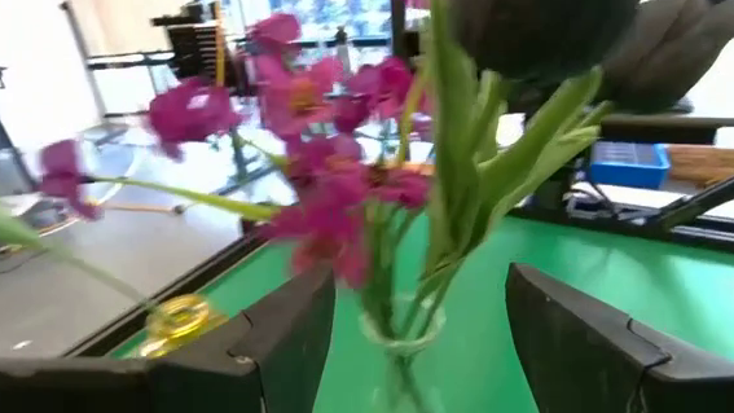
Report the depth value at pixel (122, 163). (in centimeters) 384.4 cm or so.
Please tell me whether pixel (216, 13) or pixel (518, 377) is farther from the camera. My answer is pixel (216, 13).
Estimate the real-world distance between pixel (631, 332) and pixel (297, 386). (in centimeters) Around 6.1 cm, point to point.
distance from pixel (329, 408) to pixel (407, 395)? (in centimeters) 6.9 cm or so.
camera-to-pixel (407, 395) minus camera-to-pixel (631, 332)? (in centimeters) About 30.0 cm.
Out of pixel (329, 408) and pixel (297, 386), which is closer in? Pretty sure it's pixel (297, 386).
